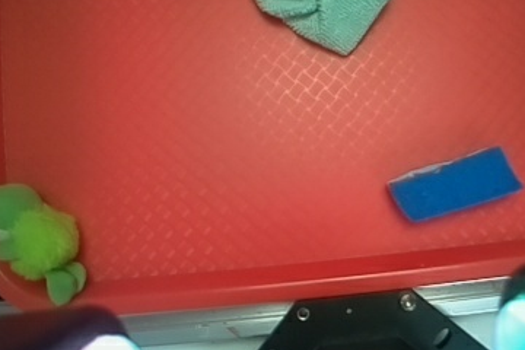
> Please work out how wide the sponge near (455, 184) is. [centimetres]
3 cm
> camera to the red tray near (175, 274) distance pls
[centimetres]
28 cm
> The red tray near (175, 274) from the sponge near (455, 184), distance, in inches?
7 in
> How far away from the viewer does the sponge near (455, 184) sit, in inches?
10 in
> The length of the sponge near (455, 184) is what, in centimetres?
7 cm
